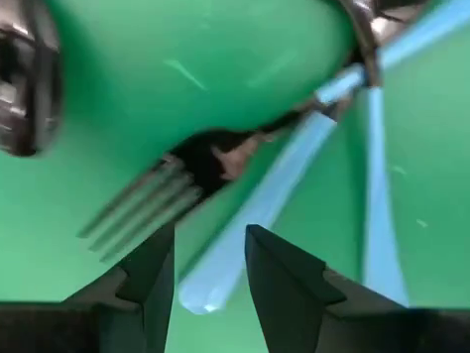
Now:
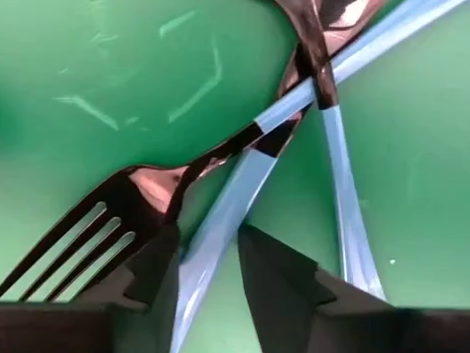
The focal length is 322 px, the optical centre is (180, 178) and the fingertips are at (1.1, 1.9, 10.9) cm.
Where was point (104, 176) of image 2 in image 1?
[187, 133]
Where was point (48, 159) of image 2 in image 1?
[147, 114]
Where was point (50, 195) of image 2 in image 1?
[141, 146]
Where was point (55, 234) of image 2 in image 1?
[137, 182]
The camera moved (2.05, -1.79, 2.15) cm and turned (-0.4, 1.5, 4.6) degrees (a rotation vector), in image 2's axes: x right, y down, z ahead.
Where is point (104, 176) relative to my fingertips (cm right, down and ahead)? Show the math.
In image 1: (187, 133)
Lens distortion: small
Corrected for the turn = (187, 133) rotated by (0.4, -1.5, -4.6) degrees = (175, 131)
Shift in x = 175 - 104 = 71 px
Pixels from centre = 175 - 180 = -5 px
Depth = (focal length × move right - pixels from centre × move ahead) / shift = (322 × 2.05 - (-5) × 2.15) / 71 = (660.1 - (-10.75)) / 71 = 670.85 / 71 = 9.4 cm
Right of the camera = (x - centre x) × depth / focal length = (104 - 180) × 9.4 / 322 = -2.2 cm
Down from the camera = (y - centre y) × depth / focal length = (176 - 178) × 9.4 / 322 = -0.1 cm
From the fingertips = (right, down, depth) - fingertips = (-2.2, -0.1, 9.4) - (1.1, 1.9, 10.9) = (-3.3, -2.0, -1.5) cm
Would closing now pinch that exact spot? no
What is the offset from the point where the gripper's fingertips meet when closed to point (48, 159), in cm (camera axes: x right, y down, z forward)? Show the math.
In image 1: (147, 114)
Lens distortion: small
Corrected for the turn = (147, 114) rotated by (0.4, -1.5, -4.6) degrees = (133, 115)
Shift in x = 133 - 48 = 85 px
Pixels from centre = 133 - 180 = -47 px
Depth = (focal length × move right - pixels from centre × move ahead) / shift = (322 × 2.05 - (-47) × 2.15) / 85 = (660.1 - (-101.05)) / 85 = 761.15 / 85 = 9.0 cm
Right of the camera = (x - centre x) × depth / focal length = (48 - 180) × 9.0 / 322 = -3.7 cm
Down from the camera = (y - centre y) × depth / focal length = (159 - 178) × 9.0 / 322 = -0.5 cm
From the fingertips = (right, down, depth) - fingertips = (-3.7, -0.5, 9.0) - (1.1, 1.9, 10.9) = (-4.8, -2.4, -1.9) cm
Would closing now pinch that exact spot? no
